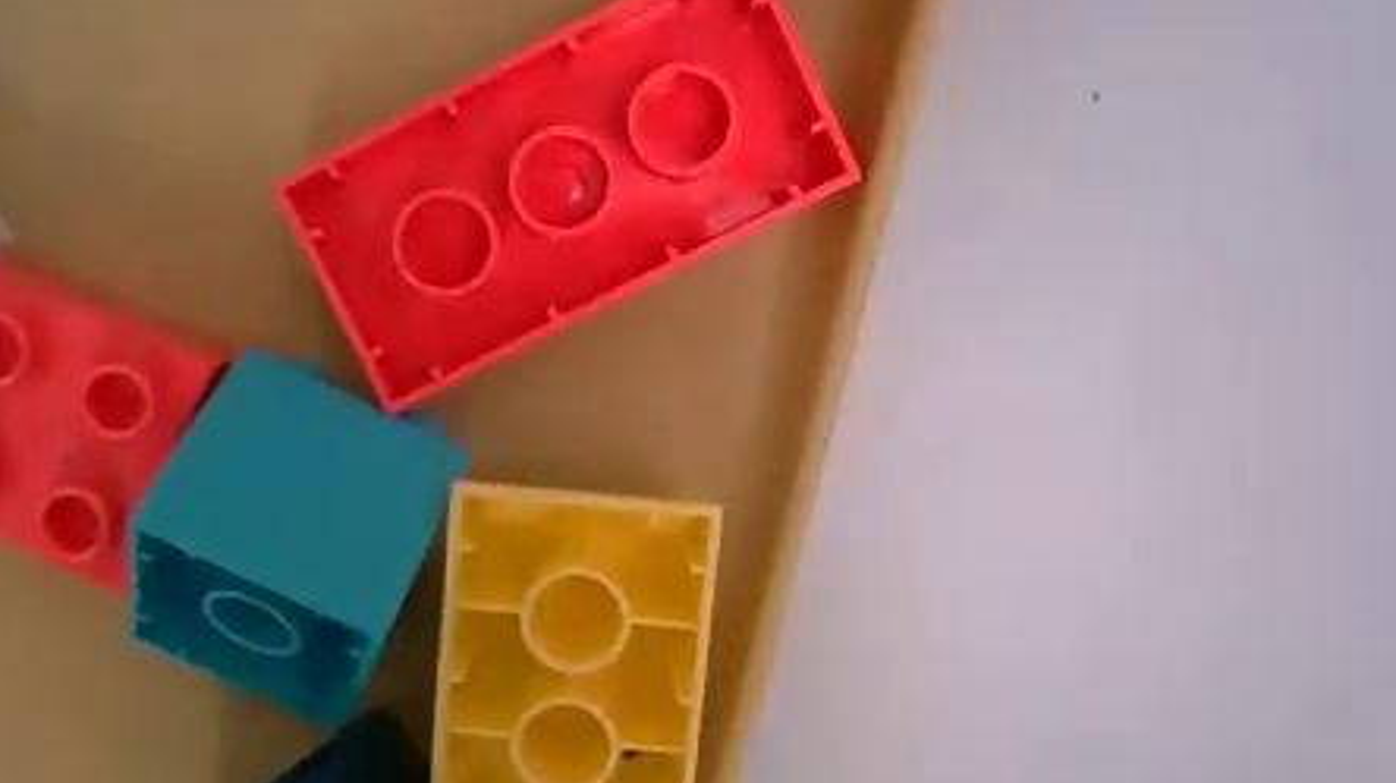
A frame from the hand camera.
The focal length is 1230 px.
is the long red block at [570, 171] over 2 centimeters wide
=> Yes.
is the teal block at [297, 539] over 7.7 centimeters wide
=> No.
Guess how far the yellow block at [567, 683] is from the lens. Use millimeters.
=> 152 millimeters.
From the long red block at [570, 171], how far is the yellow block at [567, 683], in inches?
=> 2.5 inches.
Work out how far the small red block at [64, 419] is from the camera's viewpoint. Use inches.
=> 5.9 inches.
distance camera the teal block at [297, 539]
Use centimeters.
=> 14.3 centimeters.
